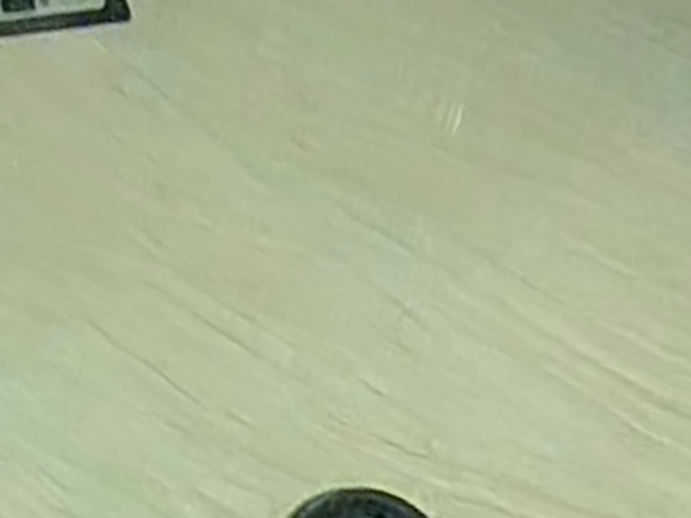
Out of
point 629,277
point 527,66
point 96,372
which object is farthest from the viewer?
point 527,66

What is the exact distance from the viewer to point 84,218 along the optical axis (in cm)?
95.5

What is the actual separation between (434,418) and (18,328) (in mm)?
298

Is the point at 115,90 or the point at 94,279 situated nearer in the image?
the point at 94,279

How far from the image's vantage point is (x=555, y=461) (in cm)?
86.8

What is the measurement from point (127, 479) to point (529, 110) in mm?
468

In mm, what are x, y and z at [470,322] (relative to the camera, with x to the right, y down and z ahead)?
(90, 45, 922)

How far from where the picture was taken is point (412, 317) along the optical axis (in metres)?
0.919

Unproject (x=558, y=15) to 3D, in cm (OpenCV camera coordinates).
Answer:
(19.0, -21.9, 113.4)

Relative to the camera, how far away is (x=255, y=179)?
3.219 ft

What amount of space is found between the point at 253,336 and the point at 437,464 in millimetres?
156

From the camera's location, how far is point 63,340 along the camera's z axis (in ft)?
2.858

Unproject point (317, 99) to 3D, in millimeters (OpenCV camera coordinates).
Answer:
(-23, -133, 1039)

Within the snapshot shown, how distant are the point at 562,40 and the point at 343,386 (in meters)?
0.416

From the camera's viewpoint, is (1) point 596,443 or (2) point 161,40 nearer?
(1) point 596,443

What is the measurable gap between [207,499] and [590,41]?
0.548 meters

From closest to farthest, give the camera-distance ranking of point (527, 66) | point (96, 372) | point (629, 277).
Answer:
point (96, 372) → point (629, 277) → point (527, 66)

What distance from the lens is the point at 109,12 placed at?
3.430ft

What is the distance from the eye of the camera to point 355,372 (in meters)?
0.888

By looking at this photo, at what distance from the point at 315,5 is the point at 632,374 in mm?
418

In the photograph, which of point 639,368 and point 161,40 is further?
point 161,40

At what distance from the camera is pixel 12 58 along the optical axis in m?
1.014

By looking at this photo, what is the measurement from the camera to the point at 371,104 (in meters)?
1.042
